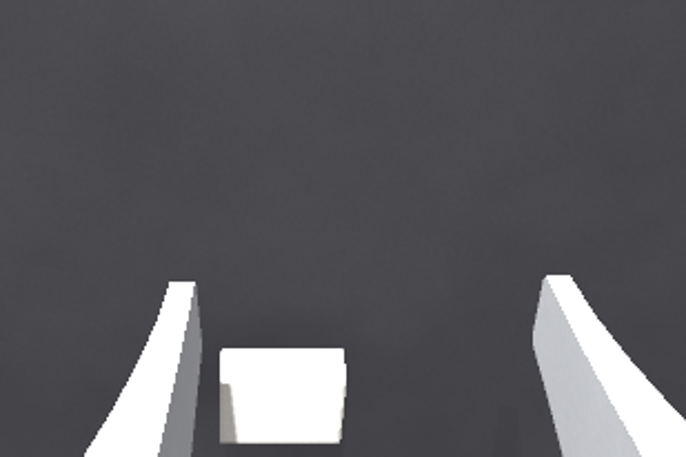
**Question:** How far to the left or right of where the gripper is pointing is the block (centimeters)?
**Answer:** left: 1.8 centimeters

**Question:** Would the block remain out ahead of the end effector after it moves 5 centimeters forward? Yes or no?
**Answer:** no

